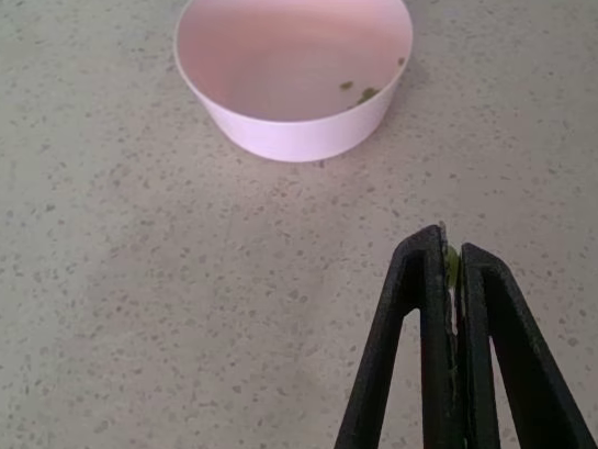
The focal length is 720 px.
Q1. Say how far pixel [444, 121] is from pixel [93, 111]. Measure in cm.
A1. 19.2 centimetres

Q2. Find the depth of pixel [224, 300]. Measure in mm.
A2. 337 millimetres

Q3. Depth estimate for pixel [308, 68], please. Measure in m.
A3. 0.415 metres

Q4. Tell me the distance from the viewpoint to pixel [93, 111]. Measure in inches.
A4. 16.1 inches

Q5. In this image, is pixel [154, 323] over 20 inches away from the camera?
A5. Nope

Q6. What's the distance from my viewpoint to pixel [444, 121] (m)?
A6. 0.388 metres

